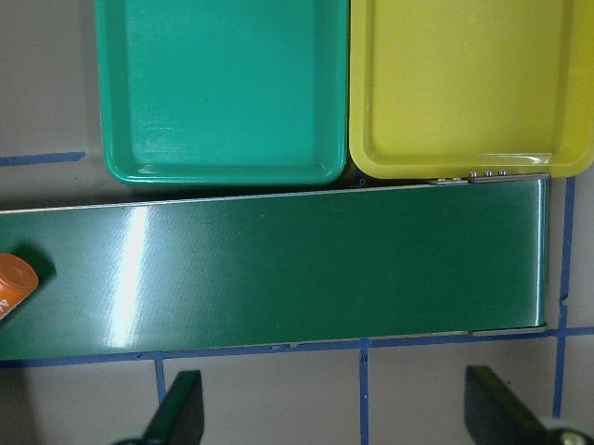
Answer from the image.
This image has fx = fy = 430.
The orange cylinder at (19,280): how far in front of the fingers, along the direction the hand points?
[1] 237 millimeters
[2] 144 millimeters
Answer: [1] 237 millimeters
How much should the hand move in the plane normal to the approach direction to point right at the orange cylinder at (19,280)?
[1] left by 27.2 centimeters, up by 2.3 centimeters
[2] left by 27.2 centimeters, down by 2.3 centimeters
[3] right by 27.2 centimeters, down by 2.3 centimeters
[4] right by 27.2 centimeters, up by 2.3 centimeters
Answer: [2] left by 27.2 centimeters, down by 2.3 centimeters
